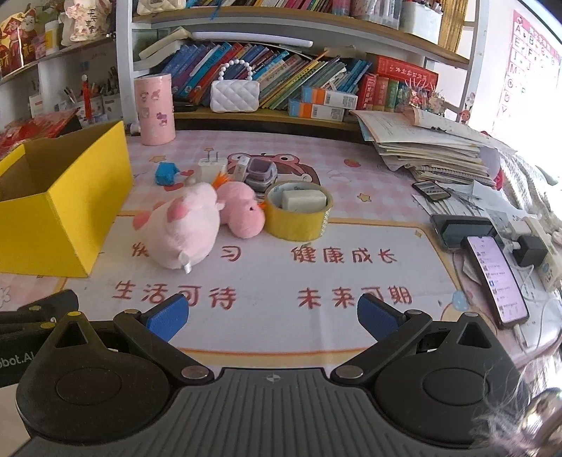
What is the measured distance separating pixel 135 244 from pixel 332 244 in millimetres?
251

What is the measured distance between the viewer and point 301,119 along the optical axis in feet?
2.057

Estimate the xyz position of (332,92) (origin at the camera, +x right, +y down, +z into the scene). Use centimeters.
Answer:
(15.5, -35.9, 58.8)

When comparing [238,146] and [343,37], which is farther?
[343,37]

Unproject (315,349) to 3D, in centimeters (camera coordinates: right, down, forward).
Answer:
(4.0, 10.5, 21.9)

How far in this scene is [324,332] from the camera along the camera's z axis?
23.4 cm

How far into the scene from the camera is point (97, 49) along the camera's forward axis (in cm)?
65.5

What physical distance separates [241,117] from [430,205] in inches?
19.11

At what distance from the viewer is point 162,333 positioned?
0.098 metres

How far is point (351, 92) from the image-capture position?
63.0 cm

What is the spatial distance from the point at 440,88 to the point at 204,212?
91.1cm

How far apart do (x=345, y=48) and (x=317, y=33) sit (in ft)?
0.312

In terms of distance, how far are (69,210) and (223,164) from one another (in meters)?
0.223

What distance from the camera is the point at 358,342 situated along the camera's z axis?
0.740 ft

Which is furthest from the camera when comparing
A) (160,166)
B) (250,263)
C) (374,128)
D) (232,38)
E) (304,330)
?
(232,38)

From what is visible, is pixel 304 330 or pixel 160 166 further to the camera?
pixel 160 166

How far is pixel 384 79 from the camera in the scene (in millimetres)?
630

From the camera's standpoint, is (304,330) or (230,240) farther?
(230,240)

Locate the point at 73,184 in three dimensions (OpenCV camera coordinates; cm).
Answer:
(-21.2, -5.3, 21.8)

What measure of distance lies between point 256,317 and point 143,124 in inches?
19.76

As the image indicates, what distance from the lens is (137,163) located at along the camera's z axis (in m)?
0.468

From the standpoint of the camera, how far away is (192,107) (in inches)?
24.77

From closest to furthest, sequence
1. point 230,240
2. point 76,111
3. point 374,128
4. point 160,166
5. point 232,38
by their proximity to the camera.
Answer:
point 230,240 → point 160,166 → point 374,128 → point 232,38 → point 76,111
